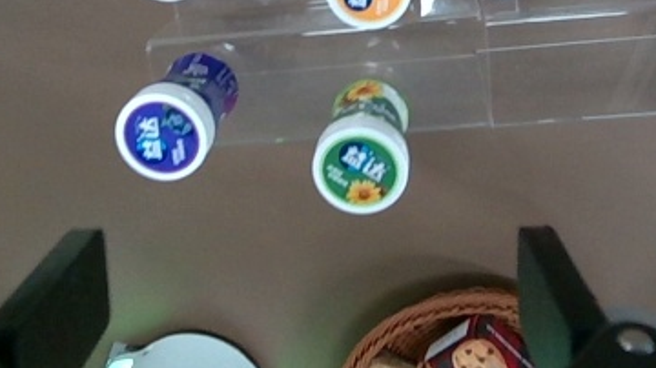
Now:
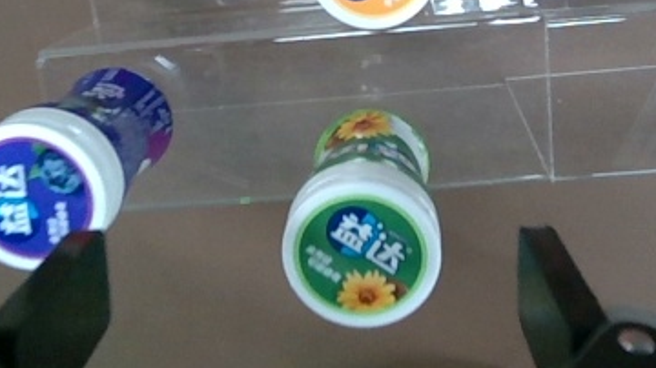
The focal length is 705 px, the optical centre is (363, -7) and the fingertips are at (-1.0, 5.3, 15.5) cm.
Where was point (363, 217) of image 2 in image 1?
[361, 148]
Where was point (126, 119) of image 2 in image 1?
[212, 88]
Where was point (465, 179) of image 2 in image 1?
[433, 125]
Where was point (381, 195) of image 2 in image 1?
[373, 135]
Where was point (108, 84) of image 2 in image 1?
[197, 65]
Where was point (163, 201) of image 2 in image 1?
[234, 138]
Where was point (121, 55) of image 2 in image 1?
[201, 44]
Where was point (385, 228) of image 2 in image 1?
[374, 154]
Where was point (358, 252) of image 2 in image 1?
[357, 169]
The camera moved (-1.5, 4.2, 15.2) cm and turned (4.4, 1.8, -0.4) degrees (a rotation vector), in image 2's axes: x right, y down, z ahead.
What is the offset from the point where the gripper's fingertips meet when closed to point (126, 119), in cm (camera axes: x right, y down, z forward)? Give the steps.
Match in image 1: (212, 88)
Lens distortion: small
Without the rotation = (212, 88) rotated by (-4.4, -1.8, 0.4) degrees = (186, 144)
Shift in x = 186 - 126 = 60 px
Pixels from centre = 186 - 363 = -177 px
Depth = (focal length * move right - pixels from centre * move ahead) / shift = (705 * (-1.5) - (-177) * 15.2) / 60 = (-1057.5 - (-2690.4)) / 60 = 1632.9 / 60 = 27.2 cm
Right of the camera = (x - centre x) * depth / focal length = (126 - 363) * 27.2 / 705 = -9.1 cm
Down from the camera = (y - centre y) * depth / focal length = (119 - (-7)) * 27.2 / 705 = 4.9 cm
From the fingertips = (right, down, depth) - fingertips = (-9.1, 4.9, 27.2) - (-1.0, 5.3, 15.5) = (-8.1, -0.4, 11.7) cm
Would the fingertips close on that exact spot? no
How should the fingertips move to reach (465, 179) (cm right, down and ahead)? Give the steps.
Match in image 1: (433, 125)
Lens distortion: small
Without the rotation = (433, 125) rotated by (-4.4, -1.8, 0.4) degrees = (411, 182)
Shift in x = 411 - 465 = -54 px
Pixels from centre = 411 - 363 = 48 px
Depth = (focal length * move right - pixels from centre * move ahead) / shift = (705 * (-1.5) - 48 * 15.2) / (-54) = (-1057.5 - 729.6) / (-54) = -1787.1 / (-54) = 33.1 cm
Right of the camera = (x - centre x) * depth / focal length = (465 - 363) * 33.1 / 705 = 4.8 cm
Down from the camera = (y - centre y) * depth / focal length = (179 - (-7)) * 33.1 / 705 = 8.7 cm
From the fingertips = (right, down, depth) - fingertips = (4.8, 8.7, 33.1) - (-1.0, 5.3, 15.5) = (5.8, 3.4, 17.6) cm
Would the fingertips close on that exact spot? no
